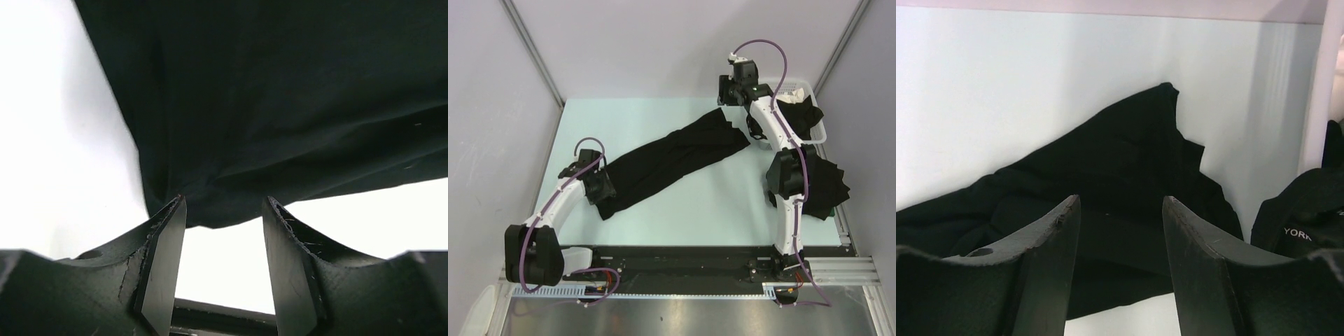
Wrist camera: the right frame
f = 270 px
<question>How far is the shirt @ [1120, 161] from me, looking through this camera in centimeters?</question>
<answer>32.3 cm</answer>
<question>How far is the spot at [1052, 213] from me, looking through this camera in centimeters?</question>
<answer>11.6 cm</answer>
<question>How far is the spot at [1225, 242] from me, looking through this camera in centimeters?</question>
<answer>8.5 cm</answer>
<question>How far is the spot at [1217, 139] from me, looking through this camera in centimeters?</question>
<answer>32.7 cm</answer>
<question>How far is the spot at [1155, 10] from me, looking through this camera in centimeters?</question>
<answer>33.4 cm</answer>
